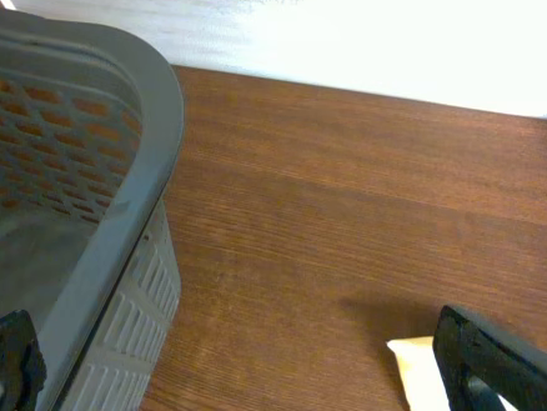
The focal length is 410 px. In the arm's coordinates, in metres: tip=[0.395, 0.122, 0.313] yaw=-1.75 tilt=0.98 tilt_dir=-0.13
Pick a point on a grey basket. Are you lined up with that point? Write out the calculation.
Grey basket: pixel (10, 110)
Where the gripper would land if it went straight down: (261, 399)
Offset right in the image ≈ -0.177 m
Offset up in the image ≈ 0.179 m
Image right, in the arm's axes = (cos(yaw), sin(yaw)) = (cos(-1.75), sin(-1.75)) = (-0.178, -0.984)
Image up, in the arm's axes = (-sin(yaw), cos(yaw)) = (0.984, -0.178)
Move = offset right × image right + offset up × image up = -0.177 × (-0.178, -0.984) + 0.179 × (0.984, -0.178) = (0.208, 0.142) m
New position = tip + move = (0.395, 0.122) + (0.208, 0.142) = (0.603, 0.264) m
Length of the move = √(0.208² + 0.142²) = 0.252 m
Lined up (within 0.02 m)? 0.252 ≥ 0.02, so no
